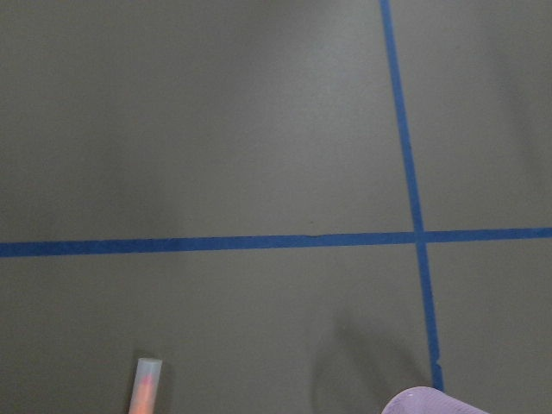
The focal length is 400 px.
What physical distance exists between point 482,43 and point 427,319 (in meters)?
0.312

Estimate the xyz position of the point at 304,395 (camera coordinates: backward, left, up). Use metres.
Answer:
(-0.315, -0.023, -0.147)

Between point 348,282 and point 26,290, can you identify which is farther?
point 348,282

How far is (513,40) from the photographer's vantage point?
459 millimetres

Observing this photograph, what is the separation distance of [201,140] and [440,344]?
0.275 m

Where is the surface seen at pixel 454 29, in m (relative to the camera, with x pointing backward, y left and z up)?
(-0.438, -0.195, 0.197)

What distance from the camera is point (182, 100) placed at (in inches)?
13.36

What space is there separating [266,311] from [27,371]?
0.563 ft

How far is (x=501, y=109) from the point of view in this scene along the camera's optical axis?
43.2 cm

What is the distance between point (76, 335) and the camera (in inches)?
11.12

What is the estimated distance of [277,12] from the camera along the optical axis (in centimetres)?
38.3

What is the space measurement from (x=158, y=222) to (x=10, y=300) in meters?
0.112

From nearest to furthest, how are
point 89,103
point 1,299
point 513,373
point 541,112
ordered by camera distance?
1. point 1,299
2. point 89,103
3. point 513,373
4. point 541,112

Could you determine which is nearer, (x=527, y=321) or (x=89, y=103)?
(x=89, y=103)

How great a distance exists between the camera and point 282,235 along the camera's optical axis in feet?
1.108

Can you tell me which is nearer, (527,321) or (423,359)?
(423,359)

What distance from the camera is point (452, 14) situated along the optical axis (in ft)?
1.453

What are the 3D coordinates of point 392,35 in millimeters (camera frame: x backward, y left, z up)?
(-413, -121, 179)

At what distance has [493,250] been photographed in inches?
15.37

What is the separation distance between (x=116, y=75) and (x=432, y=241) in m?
0.314

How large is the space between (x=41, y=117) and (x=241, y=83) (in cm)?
16.3

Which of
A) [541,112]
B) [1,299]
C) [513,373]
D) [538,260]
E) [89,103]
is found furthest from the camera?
[541,112]

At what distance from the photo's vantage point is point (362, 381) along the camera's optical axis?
329 mm
